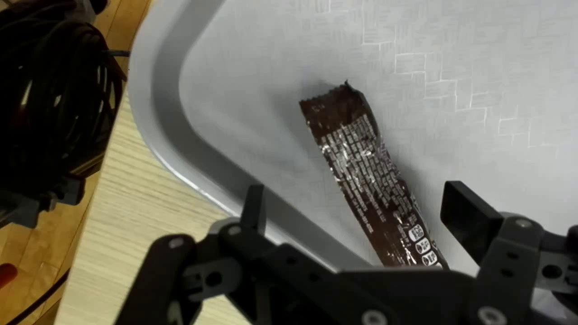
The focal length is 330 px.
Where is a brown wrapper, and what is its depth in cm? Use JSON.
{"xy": [340, 118], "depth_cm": 14.9}
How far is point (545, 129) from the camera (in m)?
0.183
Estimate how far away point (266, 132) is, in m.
0.182
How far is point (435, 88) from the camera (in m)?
0.176
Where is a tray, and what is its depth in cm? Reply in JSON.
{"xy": [460, 66], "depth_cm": 17.3}
